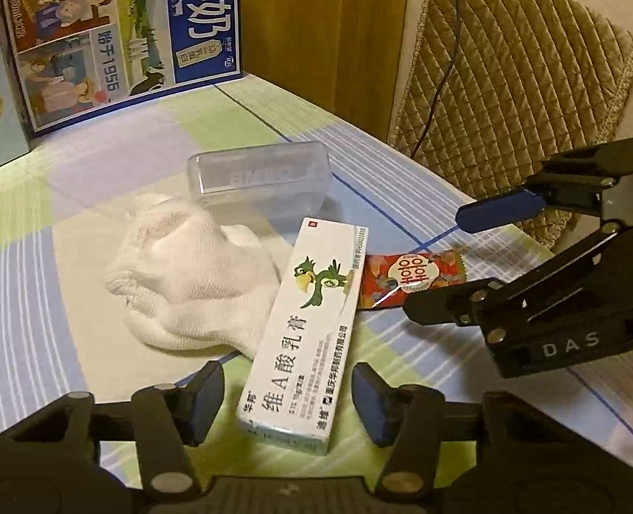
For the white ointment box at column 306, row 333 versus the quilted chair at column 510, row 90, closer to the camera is the white ointment box.
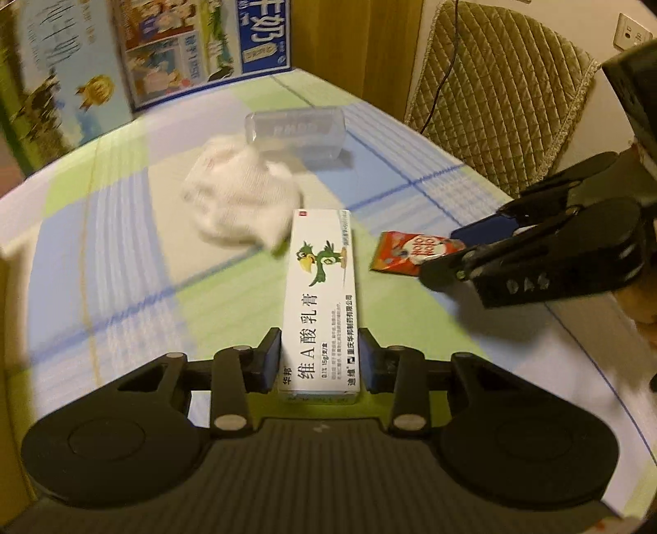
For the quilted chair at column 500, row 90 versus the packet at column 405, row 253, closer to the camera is the packet.
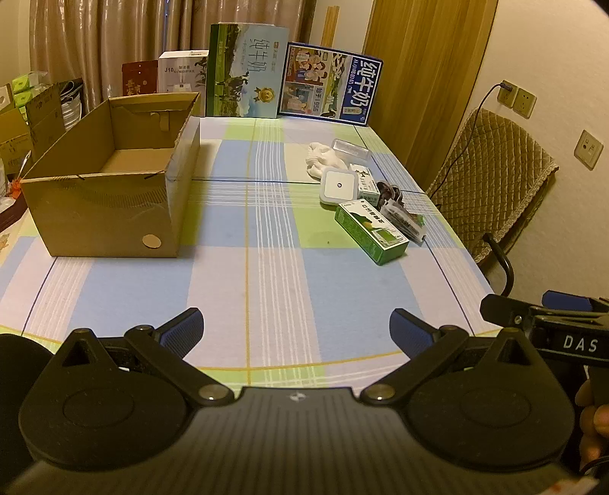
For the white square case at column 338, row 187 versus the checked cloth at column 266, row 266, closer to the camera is the checked cloth.
